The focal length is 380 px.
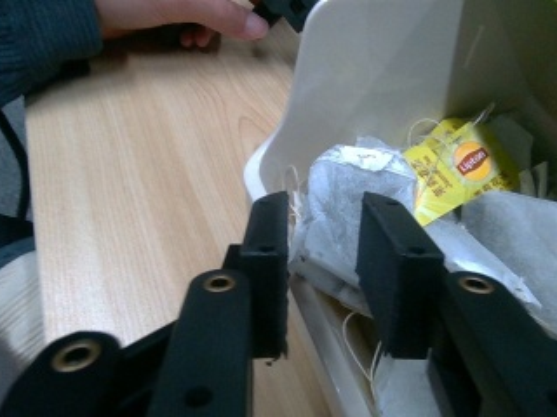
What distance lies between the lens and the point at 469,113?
167 mm

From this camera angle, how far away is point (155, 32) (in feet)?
0.99

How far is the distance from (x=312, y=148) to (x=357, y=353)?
8.7 centimetres

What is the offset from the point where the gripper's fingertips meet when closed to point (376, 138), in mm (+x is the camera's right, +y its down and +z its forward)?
(30, -36, 46)

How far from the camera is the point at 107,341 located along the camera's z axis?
0.06 meters

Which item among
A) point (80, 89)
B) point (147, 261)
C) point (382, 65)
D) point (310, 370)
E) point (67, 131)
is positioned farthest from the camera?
point (80, 89)

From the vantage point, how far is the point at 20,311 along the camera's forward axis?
20.1 cm

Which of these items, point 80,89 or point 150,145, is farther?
point 80,89

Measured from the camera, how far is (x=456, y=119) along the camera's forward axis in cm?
16.6

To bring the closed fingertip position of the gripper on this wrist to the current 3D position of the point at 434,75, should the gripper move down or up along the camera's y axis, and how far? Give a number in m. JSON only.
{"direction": "up", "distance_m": 0.058}

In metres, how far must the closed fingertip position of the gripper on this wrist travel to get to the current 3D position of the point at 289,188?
0.05

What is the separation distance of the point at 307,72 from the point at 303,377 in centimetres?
11.9

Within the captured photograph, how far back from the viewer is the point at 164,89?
26.4cm

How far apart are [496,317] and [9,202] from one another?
1139mm

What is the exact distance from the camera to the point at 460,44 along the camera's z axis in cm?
13.8

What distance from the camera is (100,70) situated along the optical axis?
0.887ft

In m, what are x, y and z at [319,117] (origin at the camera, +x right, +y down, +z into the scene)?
(0.015, -0.034, 0.141)

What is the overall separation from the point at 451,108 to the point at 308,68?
0.07 m

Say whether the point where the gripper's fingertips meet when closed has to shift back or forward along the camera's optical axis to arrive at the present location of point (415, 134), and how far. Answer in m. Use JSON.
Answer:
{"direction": "forward", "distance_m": 0.055}

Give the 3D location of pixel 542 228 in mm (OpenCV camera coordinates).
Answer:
(85, 6, 119)

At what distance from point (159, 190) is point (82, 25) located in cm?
11.5

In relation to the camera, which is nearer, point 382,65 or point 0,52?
point 382,65

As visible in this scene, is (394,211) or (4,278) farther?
(4,278)

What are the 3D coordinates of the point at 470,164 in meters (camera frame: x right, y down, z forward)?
(0.076, -0.018, 0.148)

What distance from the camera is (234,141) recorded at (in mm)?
239

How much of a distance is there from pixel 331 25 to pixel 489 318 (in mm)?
95

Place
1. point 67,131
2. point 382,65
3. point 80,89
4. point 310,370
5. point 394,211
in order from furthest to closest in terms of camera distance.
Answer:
point 80,89
point 67,131
point 310,370
point 382,65
point 394,211
